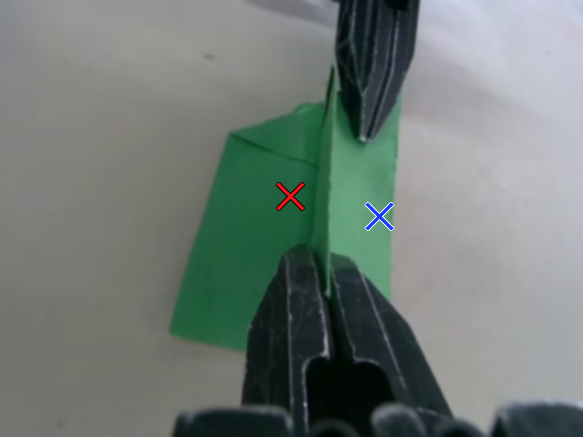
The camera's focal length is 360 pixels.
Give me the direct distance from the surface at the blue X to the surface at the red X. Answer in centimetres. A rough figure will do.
4 centimeters
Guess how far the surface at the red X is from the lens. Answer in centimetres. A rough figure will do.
13 centimeters
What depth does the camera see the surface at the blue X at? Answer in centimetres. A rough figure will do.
14 centimeters
